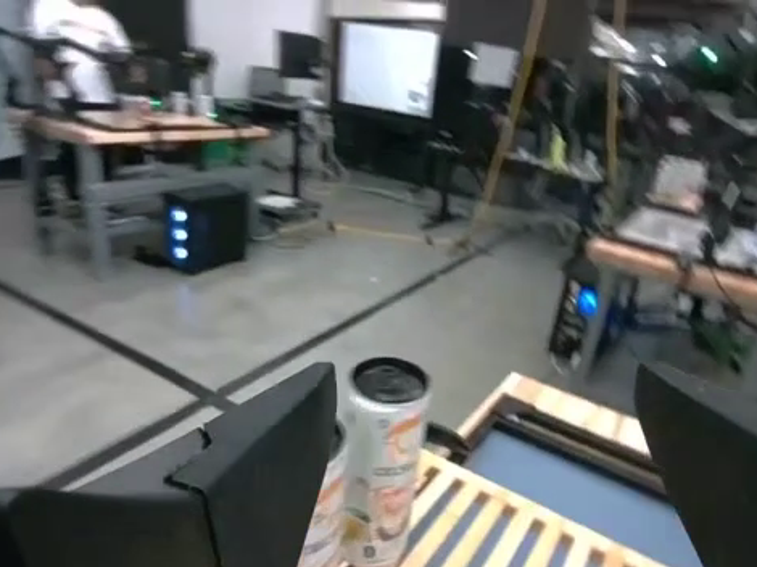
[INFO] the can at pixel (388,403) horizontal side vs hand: left
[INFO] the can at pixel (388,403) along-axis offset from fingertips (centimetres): 19.7
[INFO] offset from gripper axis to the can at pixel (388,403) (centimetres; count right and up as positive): -4.3, -12.5
